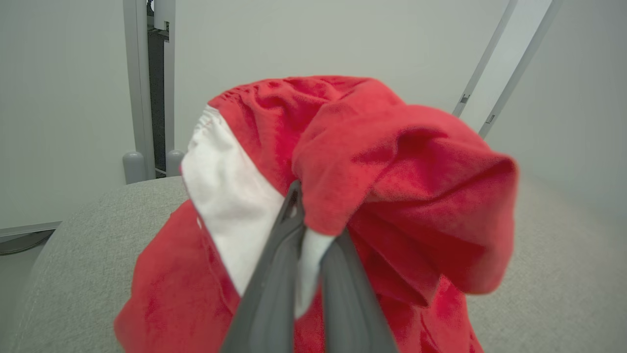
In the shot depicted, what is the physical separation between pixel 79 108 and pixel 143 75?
125mm

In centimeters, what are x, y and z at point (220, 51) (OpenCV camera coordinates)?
(-18.3, -25.2, 48.5)

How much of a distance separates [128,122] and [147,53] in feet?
0.46

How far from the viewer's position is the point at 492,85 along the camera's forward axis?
0.92 metres

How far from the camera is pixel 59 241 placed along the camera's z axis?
8.24 inches

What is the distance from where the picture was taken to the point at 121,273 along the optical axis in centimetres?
17.7

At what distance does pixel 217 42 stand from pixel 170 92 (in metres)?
0.14

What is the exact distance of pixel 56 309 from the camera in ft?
0.50

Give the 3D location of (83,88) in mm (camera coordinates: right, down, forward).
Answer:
(-401, -152, 407)

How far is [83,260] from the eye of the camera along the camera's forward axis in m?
0.19

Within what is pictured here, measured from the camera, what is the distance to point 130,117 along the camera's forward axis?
1.541 feet

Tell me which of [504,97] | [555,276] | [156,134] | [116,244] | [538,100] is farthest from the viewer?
[504,97]

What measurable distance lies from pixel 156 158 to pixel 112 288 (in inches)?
17.89

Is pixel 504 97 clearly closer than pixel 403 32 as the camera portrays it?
No

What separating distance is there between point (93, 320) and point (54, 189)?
498mm

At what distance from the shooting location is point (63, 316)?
0.492 feet

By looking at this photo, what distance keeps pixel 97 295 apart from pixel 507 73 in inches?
48.20

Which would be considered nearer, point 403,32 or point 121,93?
point 121,93

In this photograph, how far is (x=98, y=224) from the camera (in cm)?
22.0

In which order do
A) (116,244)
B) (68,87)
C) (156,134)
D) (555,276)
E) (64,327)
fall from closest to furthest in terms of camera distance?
(64,327), (116,244), (555,276), (68,87), (156,134)

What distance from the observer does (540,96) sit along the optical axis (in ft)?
2.53

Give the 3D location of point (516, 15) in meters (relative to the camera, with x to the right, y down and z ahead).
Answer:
(0.731, -0.566, 0.805)

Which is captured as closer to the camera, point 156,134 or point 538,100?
point 156,134
